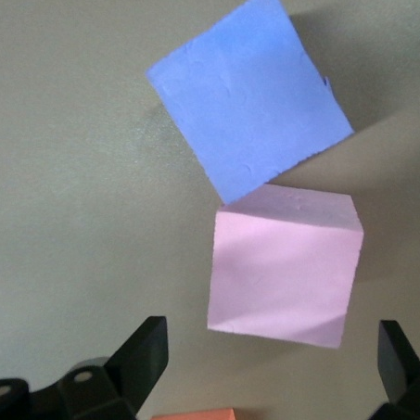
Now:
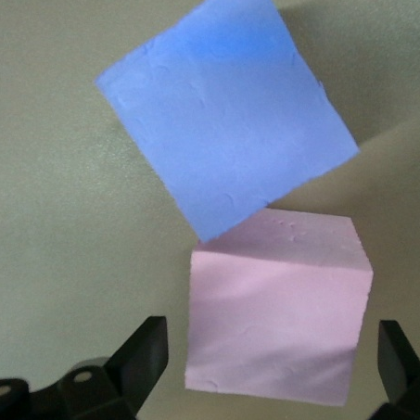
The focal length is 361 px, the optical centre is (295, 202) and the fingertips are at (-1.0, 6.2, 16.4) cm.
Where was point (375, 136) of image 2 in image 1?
[373, 125]
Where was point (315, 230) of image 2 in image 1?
[319, 202]
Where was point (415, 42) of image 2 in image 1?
[409, 43]
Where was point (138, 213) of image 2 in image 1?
[168, 188]
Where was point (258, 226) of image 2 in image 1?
[271, 197]
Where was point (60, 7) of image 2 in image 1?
[110, 13]
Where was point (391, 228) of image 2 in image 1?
[386, 205]
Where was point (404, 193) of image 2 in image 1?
[398, 175]
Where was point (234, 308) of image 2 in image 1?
[249, 260]
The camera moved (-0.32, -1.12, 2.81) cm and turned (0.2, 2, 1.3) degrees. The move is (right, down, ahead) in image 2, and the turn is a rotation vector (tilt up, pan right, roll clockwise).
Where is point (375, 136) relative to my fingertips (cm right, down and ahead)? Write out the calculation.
In image 1: (373, 125)
Lens distortion: small
With the camera's turn undone = (373, 125) rotated by (-0.2, -2, -1.3) degrees = (358, 125)
Disparity in x = 358 − 375 = -17 px
Pixels from centre = 358 − 295 = 63 px
Depth = (focal length × move right − pixels from centre × move ahead) / disparity = (361 × (-0.32) − 63 × 2.81) / (-17) = (-115.52 − 177.03) / (-17) = -292.55 / (-17) = 17.2 cm
Right of the camera = (x − centre x) × depth / focal length = (375 − 295) × 17.2 / 361 = 3.8 cm
Down from the camera = (y − centre y) × depth / focal length = (136 − 202) × 17.2 / 361 = -3.1 cm
Offset = (right, down, depth) − fingertips = (3.8, -3.1, 17.2) − (-1.0, 6.2, 16.4) = (4.8, -9.3, 0.8) cm
Is that point where the fingertips would close? no
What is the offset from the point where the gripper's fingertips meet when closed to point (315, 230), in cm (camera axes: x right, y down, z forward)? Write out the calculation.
In image 1: (319, 202)
Lens distortion: small
With the camera's turn undone = (319, 202) rotated by (-0.2, -2, -1.3) degrees = (306, 203)
Disparity in y = 203 − 230 = -27 px
Pixels from centre = 203 − 202 = 1 px
Depth = (focal length × move down − pixels from centre × move ahead) / disparity = (361 × (-1.12) − 1 × 2.81) / (-27) = (-404.32 − 2.81) / (-27) = -407.13 / (-27) = 15.1 cm
Right of the camera = (x − centre x) × depth / focal length = (315 − 295) × 15.1 / 361 = 0.8 cm
Down from the camera = (y − centre y) × depth / focal length = (230 − 202) × 15.1 / 361 = 1.2 cm
Offset = (right, down, depth) − fingertips = (0.8, 1.2, 15.1) − (-1.0, 6.2, 16.4) = (1.8, -5.0, -1.3) cm
Is that point where the fingertips would close? no
